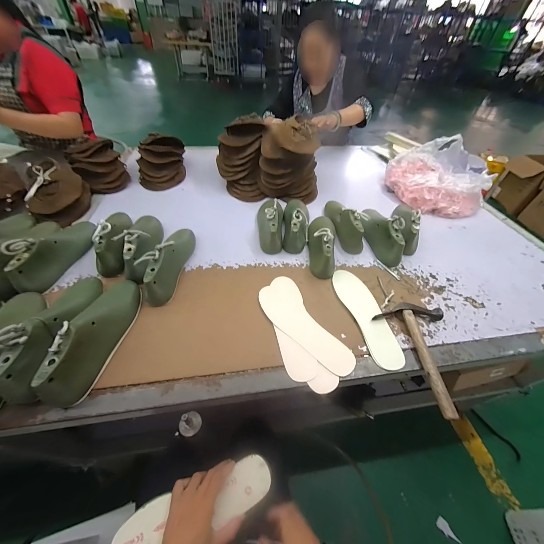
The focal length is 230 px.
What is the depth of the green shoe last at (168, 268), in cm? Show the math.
Edges: (190, 230), (150, 305)
True span ≈ 21.5 cm
Apparent span = sqrt((190 - 150)^2 + (305 - 230)^2) = 85 px
Distance = focal length * true span / apparent span = 230 * 21.5 / 85 = 58.2 cm
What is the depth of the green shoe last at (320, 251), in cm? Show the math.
Edges: (321, 216), (321, 279)
True span ≈ 18.1 cm
Apparent span = 279 - 216 = 63 px
Distance = focal length * true span / apparent span = 230 * 18.1 / 63 = 66.1 cm
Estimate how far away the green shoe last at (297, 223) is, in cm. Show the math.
Edges: (297, 199), (295, 254)
True span ≈ 17.2 cm
Apparent span = sqrt((297 - 295)^2 + (254 - 199)^2) = 55 px
Distance = focal length * true span / apparent span = 230 * 17.2 / 55 = 71.9 cm
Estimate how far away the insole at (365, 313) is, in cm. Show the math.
Edges: (340, 269), (397, 370)
True span ≈ 27.2 cm
Apparent span = sqrt((397 - 340)^2 + (370 - 269)^2) = 116 px
Distance = focal length * true span / apparent span = 230 * 27.2 / 116 = 53.9 cm
